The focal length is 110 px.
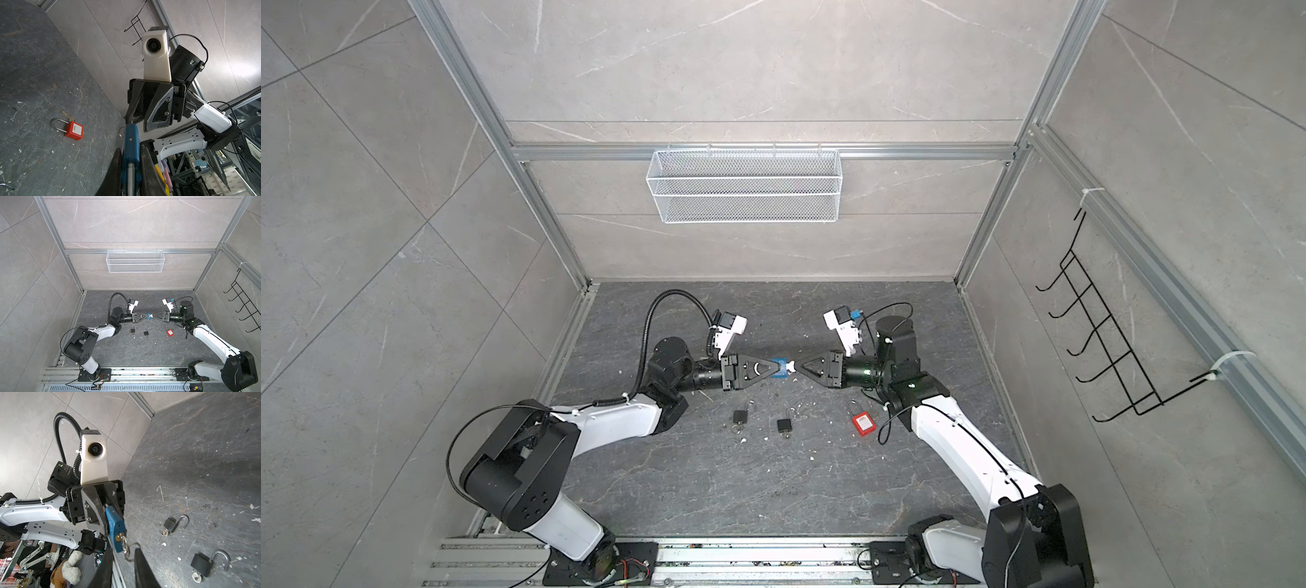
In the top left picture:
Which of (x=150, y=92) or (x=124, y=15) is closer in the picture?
(x=150, y=92)

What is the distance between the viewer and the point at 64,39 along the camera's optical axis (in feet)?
1.811

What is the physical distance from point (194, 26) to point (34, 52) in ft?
2.327

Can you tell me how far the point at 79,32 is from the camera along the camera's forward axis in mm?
596

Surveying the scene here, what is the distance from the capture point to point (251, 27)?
0.537 metres

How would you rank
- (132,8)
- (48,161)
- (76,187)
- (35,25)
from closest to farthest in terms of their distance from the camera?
(48,161)
(76,187)
(35,25)
(132,8)

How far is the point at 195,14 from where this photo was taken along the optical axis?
53.1cm

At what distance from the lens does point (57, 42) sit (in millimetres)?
484

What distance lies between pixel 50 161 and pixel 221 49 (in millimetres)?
845

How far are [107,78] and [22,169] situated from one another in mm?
531

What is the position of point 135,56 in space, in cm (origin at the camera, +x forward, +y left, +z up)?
(62.6, -2.8, 22.3)

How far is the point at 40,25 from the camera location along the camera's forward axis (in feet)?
1.466

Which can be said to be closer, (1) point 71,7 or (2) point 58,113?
(2) point 58,113

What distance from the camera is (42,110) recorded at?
0.959 ft

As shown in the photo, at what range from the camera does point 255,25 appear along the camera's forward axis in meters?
0.533

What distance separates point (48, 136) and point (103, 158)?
197 mm

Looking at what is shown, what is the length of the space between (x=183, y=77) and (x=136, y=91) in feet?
0.442

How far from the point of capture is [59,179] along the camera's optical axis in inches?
10.01

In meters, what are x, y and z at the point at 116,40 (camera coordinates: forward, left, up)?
(0.601, 0.077, 0.300)

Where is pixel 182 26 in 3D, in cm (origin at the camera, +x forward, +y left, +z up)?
(55.2, -27.0, 35.2)

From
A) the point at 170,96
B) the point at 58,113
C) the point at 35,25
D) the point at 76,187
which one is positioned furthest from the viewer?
the point at 35,25

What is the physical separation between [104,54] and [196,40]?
51.4 cm

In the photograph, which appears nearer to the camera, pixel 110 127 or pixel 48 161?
pixel 48 161
